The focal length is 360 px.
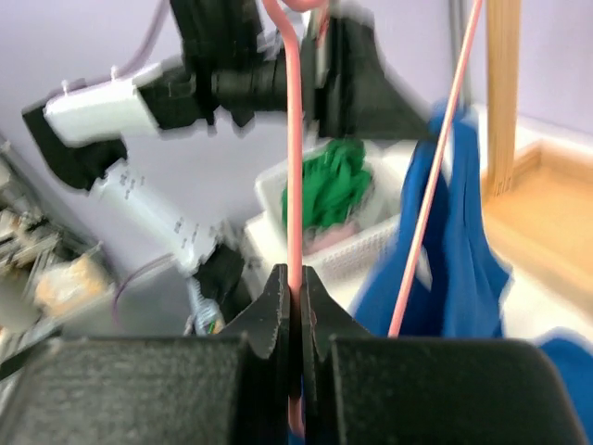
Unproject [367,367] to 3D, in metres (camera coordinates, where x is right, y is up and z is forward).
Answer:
(0.006, -0.013, 0.032)

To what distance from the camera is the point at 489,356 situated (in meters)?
0.033

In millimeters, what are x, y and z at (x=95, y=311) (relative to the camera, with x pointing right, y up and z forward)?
(-471, -195, 829)

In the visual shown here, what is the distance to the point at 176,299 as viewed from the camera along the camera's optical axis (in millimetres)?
767

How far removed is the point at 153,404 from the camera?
30 millimetres

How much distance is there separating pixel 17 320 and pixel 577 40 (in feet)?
4.357

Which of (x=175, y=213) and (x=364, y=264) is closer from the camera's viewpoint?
(x=175, y=213)

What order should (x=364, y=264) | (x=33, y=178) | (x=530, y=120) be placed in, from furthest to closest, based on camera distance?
(x=530, y=120)
(x=33, y=178)
(x=364, y=264)

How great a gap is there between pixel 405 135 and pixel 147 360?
276 mm

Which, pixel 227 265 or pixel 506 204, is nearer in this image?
pixel 227 265

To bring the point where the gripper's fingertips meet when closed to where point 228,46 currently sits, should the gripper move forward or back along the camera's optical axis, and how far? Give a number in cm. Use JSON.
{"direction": "forward", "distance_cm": 15.3}

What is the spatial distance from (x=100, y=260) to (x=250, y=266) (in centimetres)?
37.0

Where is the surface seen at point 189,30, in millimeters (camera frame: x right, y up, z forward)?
(-93, 165, 301)

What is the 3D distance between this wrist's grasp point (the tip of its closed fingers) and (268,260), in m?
0.630

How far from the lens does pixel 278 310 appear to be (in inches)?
3.78

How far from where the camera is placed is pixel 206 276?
589mm

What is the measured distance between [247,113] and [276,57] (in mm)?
57

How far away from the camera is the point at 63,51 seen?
0.636 meters

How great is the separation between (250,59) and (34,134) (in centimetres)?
33.5

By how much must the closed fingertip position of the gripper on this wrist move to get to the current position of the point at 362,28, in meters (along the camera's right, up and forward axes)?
(0.050, 0.172, 0.128)

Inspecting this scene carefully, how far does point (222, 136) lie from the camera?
2.716ft

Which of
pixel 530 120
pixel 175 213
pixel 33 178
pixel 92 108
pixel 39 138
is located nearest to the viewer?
pixel 92 108

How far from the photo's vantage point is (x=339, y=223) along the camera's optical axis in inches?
25.66

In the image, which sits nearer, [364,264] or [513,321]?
[513,321]

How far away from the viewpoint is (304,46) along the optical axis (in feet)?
0.891

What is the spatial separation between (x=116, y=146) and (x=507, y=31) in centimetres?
58.6

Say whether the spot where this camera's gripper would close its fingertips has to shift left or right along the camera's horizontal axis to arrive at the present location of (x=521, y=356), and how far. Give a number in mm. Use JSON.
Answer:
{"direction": "right", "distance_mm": 22}
